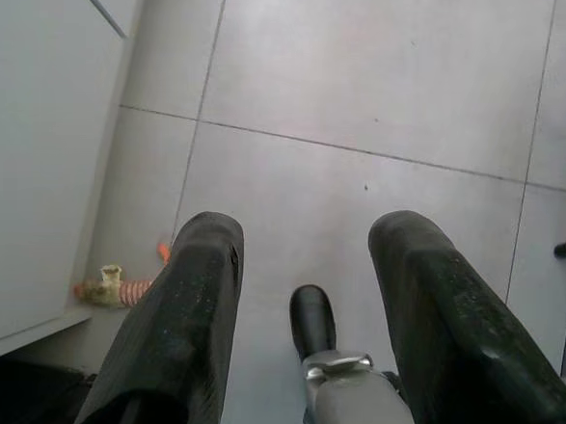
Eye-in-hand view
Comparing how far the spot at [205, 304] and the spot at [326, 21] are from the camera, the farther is the spot at [326, 21].
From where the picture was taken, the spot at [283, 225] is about 661 mm away.
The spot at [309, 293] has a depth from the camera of 645 mm.
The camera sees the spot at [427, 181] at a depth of 665 mm.
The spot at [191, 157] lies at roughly 667 mm from the camera.
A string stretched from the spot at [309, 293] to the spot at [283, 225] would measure 120 mm.
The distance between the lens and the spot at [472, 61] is 671 mm.
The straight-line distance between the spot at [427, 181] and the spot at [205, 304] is 659 mm.
